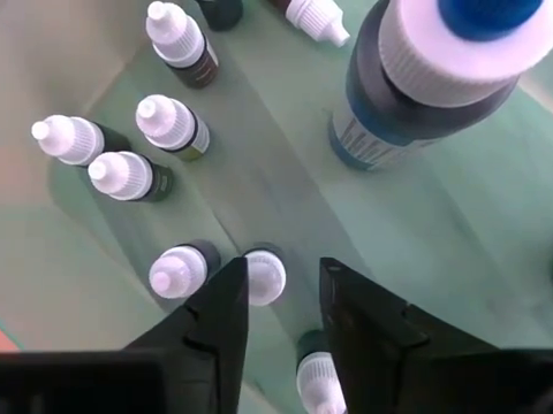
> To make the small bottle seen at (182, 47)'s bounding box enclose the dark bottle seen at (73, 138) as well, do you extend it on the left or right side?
left
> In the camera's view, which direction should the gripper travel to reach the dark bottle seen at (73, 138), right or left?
left
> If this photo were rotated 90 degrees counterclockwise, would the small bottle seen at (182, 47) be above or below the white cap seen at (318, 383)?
below
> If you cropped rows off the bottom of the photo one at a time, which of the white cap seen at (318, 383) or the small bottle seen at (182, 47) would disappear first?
the white cap
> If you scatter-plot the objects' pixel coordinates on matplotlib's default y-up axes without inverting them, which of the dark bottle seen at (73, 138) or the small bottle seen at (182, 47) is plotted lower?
the small bottle
